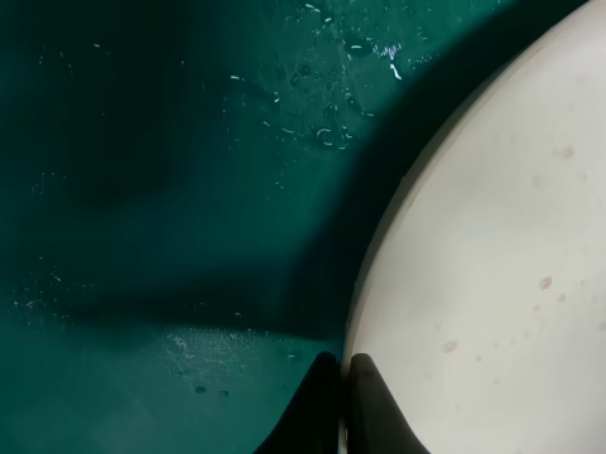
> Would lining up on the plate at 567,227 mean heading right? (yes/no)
Yes.
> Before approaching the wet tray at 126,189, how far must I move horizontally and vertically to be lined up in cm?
4.2 cm left; 4.4 cm up.
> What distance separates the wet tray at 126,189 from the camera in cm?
8.0 cm.
